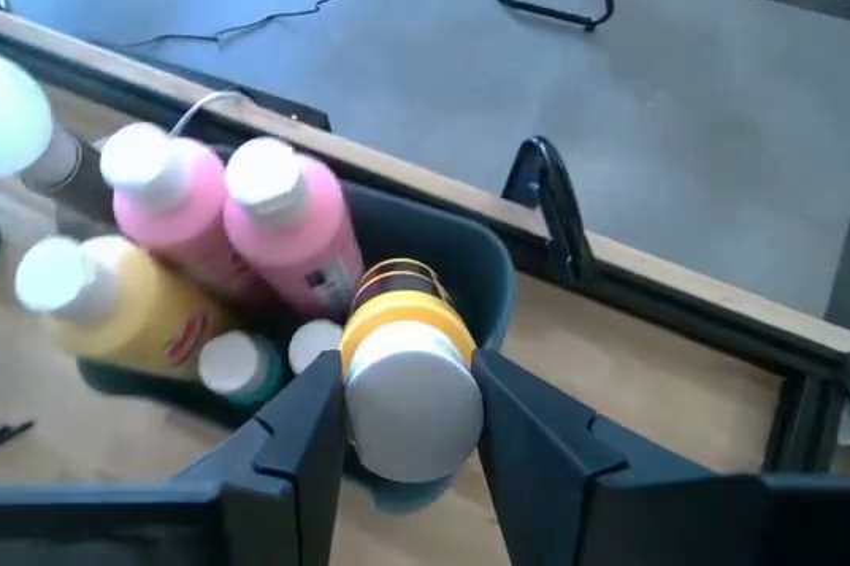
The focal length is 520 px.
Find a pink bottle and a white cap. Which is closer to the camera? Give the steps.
Pink bottle: at (289, 232), depth ≈ 19.8 cm
White cap: at (64, 283), depth ≈ 17.6 cm
Depths: 17.6 < 19.8
Closer: white cap
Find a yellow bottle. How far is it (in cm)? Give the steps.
Position in the image: (127, 314)
Edge pixels: (87, 357), (146, 254)
Span in pixels = √((146 − 87)² + (357 − 254)²) = 119 px
Real span ≈ 4.6 cm
Depth = focal length × real span / span in pixels = 520 × 4.6 / 119 = 20.1 cm
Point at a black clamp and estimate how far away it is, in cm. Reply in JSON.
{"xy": [539, 186], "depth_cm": 31.5}
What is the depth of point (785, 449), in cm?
27.9
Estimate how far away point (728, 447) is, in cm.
29.1
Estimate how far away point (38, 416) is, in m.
0.332
